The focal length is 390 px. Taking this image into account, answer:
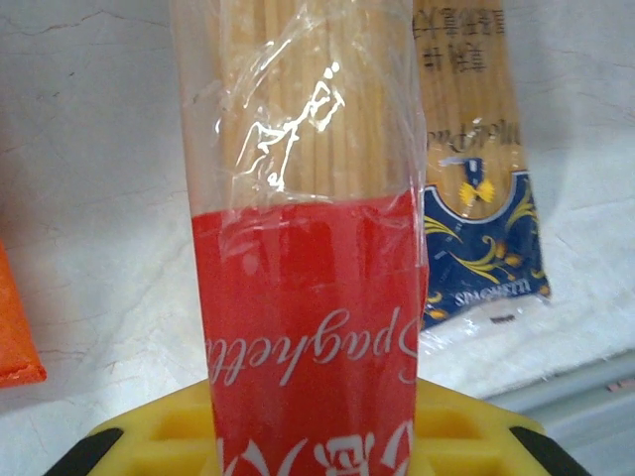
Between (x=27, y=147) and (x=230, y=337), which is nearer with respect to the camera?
(x=230, y=337)

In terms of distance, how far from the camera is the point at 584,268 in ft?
0.766

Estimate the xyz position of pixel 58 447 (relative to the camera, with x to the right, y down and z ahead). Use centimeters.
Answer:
(-11.6, 9.5, 17.6)

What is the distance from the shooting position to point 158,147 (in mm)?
185

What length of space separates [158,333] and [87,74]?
0.412 feet

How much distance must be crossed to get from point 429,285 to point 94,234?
0.159 meters

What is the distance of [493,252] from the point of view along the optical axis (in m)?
0.189

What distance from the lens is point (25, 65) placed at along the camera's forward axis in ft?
0.571

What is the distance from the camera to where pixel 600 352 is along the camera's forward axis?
23.6 cm

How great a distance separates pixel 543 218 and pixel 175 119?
0.693 ft

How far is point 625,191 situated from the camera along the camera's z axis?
24.0 centimetres

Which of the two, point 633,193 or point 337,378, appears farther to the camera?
point 633,193

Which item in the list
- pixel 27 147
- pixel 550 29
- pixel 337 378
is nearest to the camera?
pixel 337 378

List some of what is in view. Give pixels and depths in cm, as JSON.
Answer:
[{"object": "red spaghetti pack", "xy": [313, 297], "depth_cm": 5.3}]

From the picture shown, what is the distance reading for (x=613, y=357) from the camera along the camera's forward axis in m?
0.238

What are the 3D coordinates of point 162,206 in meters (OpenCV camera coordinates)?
(-0.071, -0.016, 0.186)

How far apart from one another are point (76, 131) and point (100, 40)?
0.146 feet

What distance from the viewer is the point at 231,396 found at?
53 mm
